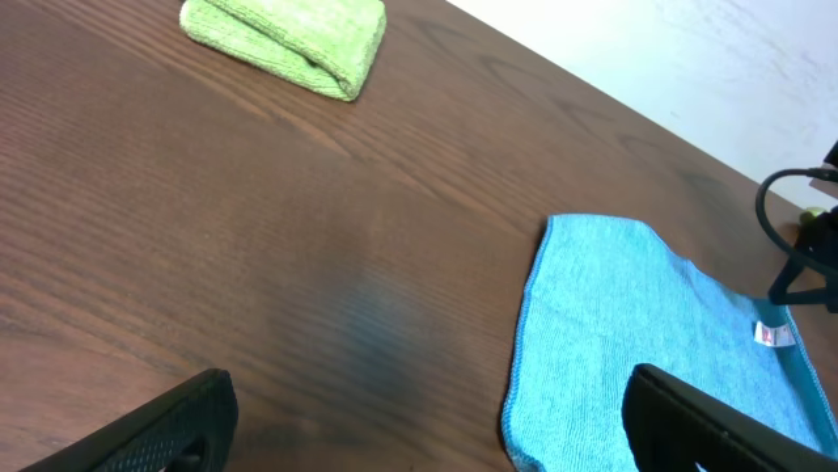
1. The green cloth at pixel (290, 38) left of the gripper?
Yes.
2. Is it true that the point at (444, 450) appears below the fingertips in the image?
Yes.
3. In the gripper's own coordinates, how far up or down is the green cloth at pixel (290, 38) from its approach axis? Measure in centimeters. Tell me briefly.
It's 7 cm up in the gripper's frame.
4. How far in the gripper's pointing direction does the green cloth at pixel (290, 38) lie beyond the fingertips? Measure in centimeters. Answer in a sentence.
In the gripper's forward direction, the gap from the tips to the green cloth at pixel (290, 38) measures 27 cm.
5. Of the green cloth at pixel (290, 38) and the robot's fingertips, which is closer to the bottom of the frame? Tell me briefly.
The robot's fingertips are closer to the bottom edge than the green cloth at pixel (290, 38).
